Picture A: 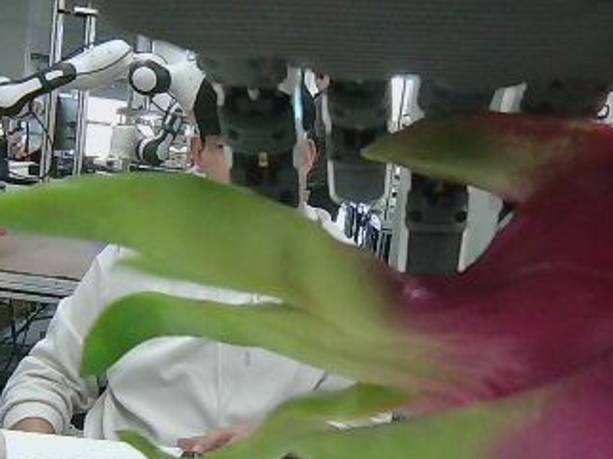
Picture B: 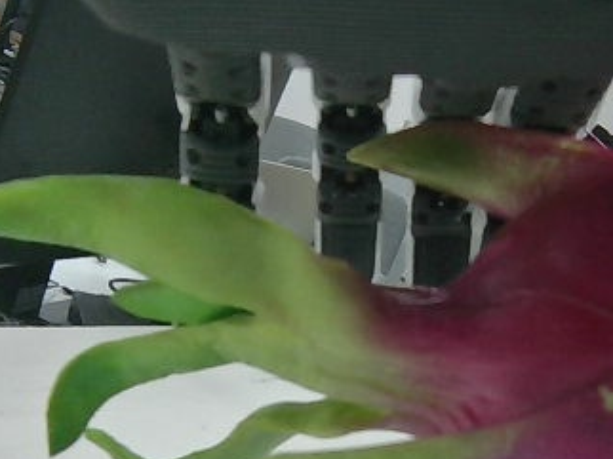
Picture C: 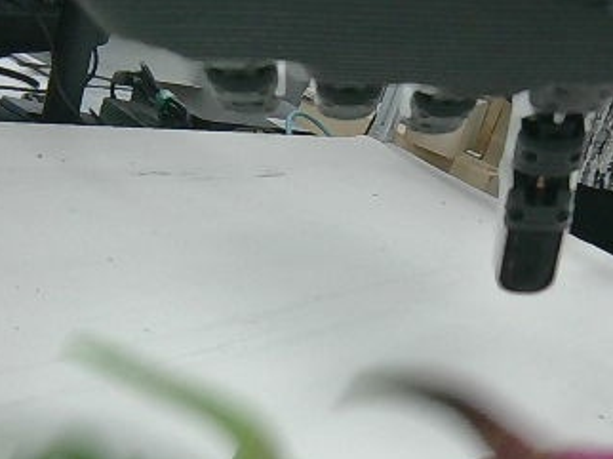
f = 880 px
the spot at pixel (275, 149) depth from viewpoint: 115cm.
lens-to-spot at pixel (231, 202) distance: 88cm.
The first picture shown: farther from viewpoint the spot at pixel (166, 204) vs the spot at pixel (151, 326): The spot at pixel (151, 326).
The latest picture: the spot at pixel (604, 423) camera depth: 68cm.
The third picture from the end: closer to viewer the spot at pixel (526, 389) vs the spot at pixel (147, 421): The spot at pixel (526, 389).
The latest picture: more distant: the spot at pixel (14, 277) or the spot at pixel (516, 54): The spot at pixel (14, 277).
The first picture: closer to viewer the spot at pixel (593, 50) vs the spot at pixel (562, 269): The spot at pixel (593, 50).
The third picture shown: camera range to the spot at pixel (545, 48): 9cm.
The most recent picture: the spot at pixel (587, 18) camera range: 9cm.
